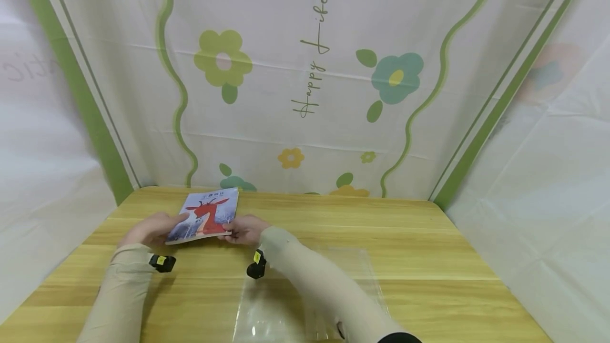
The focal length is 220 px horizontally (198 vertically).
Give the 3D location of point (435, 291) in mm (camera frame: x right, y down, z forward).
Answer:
(296, 300, 502)

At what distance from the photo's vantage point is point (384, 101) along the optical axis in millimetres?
583

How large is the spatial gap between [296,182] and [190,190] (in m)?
0.35

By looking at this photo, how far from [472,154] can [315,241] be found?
0.54 m

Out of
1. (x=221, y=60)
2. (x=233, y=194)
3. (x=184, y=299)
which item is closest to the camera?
(x=184, y=299)

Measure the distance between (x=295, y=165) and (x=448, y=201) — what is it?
1.760ft

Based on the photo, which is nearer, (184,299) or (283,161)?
(184,299)

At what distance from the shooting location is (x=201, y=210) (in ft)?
1.97

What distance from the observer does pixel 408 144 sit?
66.6 cm

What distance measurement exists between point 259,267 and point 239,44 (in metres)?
0.51

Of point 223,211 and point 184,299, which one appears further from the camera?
point 223,211

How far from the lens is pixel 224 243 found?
0.54 m

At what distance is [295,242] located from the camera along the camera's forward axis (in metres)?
0.41

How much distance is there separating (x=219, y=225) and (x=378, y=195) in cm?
53.2

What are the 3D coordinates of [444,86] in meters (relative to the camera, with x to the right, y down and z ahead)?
(0.355, -0.243, 0.567)

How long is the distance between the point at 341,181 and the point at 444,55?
453 mm

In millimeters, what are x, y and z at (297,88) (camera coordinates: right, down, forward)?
(-20, -229, 548)

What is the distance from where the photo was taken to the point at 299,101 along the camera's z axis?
0.57 m

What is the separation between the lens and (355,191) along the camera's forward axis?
763mm

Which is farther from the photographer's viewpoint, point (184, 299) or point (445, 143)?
point (445, 143)

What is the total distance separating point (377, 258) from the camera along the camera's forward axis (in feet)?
1.84

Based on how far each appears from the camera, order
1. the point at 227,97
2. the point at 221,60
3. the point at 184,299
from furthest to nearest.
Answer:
the point at 227,97
the point at 221,60
the point at 184,299

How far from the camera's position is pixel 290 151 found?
25.89 inches
